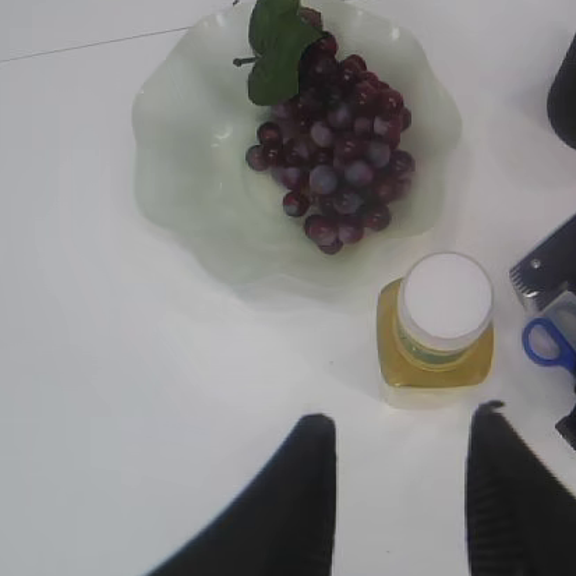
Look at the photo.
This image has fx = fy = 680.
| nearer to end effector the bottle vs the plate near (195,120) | The bottle |
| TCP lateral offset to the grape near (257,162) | Left 3.9 inches |
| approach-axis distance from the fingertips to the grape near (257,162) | 15.3 inches |
